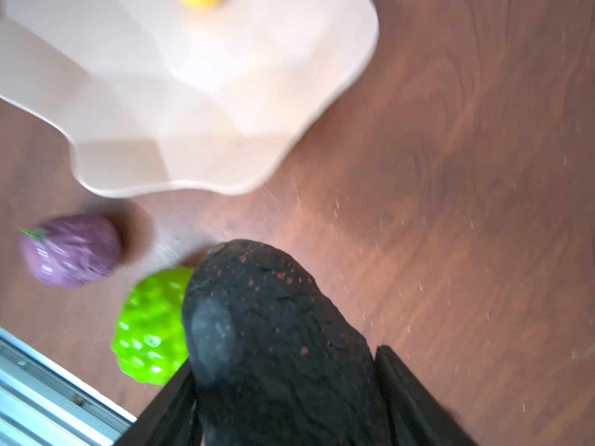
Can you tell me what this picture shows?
A gripper holds a dark, rough-looking object above a brown wood-grain surface, with a white wavy-edged bowl, a small purple item and a bright green bumpy item nearby.
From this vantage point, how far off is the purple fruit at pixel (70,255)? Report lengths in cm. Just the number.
18.5
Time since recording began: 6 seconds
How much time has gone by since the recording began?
6 seconds
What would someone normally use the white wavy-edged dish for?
It is normally used for holding or serving food such as fruit.
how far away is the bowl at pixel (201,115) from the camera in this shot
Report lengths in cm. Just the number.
19.9
